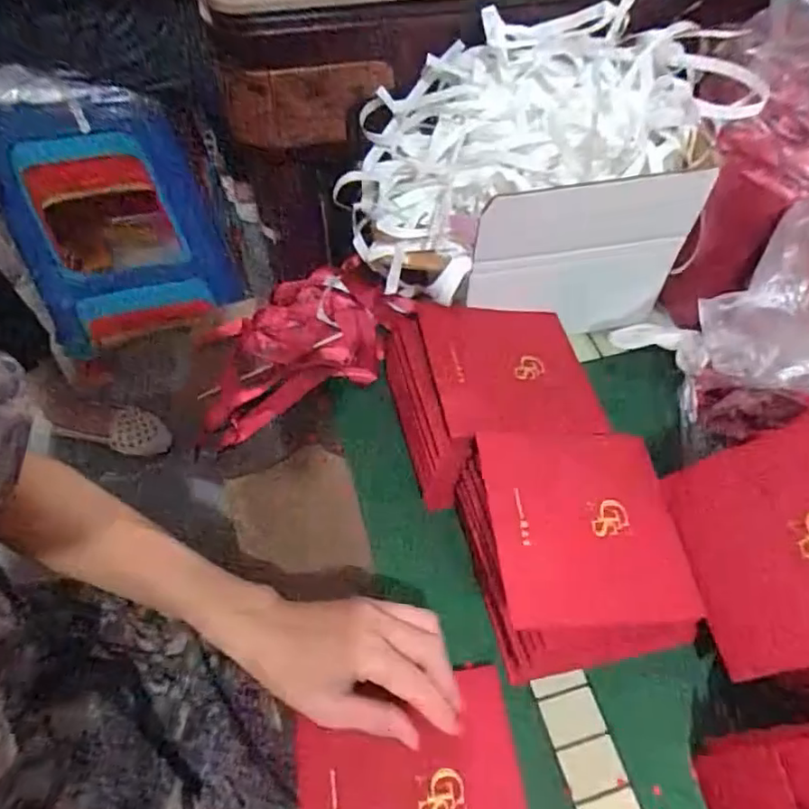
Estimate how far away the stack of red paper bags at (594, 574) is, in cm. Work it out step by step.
Opposite edges: (531, 434), (600, 666)
Physical size ~ 17.6 cm
Size in the image = sqrt((600 - 531)**2 + (666 - 434)**2) = 242 px
Focal length ~ 600 px
Depth = focal length * physical size / size in the image = 600 * 17.6 / 242 = 43.6 cm
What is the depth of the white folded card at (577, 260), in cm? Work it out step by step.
Opposite edges: (467, 304), (716, 169)
Physical size ~ 24.5 cm
Size in the image = sqrt((716 - 467)**2 + (304 - 169)**2) = 283 px
Depth = focal length * physical size / size in the image = 600 * 24.5 / 283 = 51.9 cm
